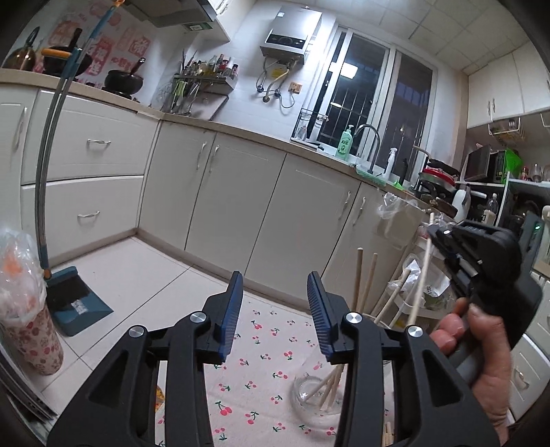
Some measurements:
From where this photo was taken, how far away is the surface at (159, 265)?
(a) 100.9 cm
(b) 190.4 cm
a
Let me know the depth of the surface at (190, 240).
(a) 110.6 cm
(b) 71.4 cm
a
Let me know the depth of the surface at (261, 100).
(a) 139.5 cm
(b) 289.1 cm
a
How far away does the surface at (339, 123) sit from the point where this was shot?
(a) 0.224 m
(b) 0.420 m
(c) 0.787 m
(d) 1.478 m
d
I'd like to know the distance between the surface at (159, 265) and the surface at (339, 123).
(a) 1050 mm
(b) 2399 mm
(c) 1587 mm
c
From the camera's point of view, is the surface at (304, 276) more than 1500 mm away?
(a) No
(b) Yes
a
